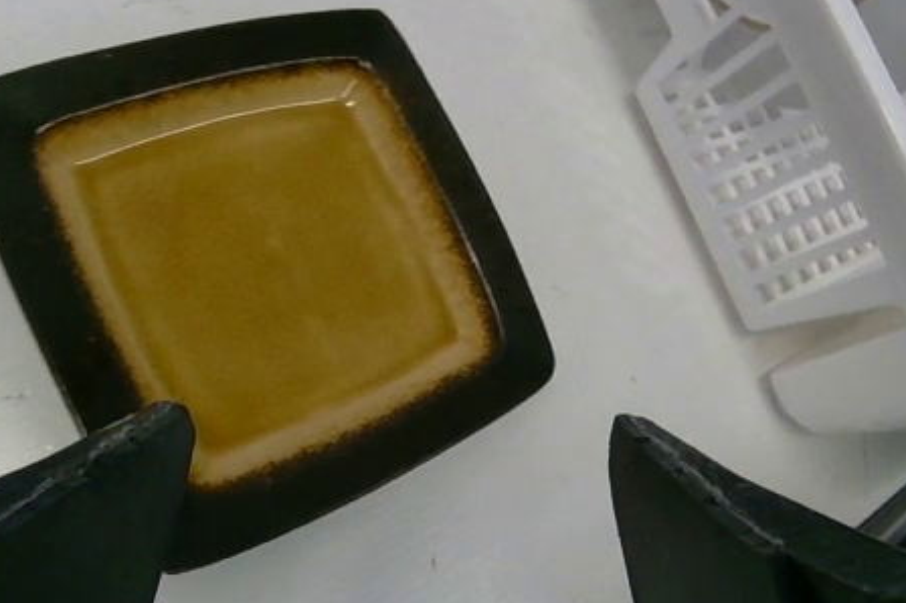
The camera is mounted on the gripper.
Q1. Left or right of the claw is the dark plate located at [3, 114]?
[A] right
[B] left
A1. [B]

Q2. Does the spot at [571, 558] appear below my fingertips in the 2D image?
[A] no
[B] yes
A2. [B]

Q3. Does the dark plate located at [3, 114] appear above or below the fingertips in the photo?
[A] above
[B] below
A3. [A]

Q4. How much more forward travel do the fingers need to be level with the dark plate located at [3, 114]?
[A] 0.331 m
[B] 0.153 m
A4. [B]

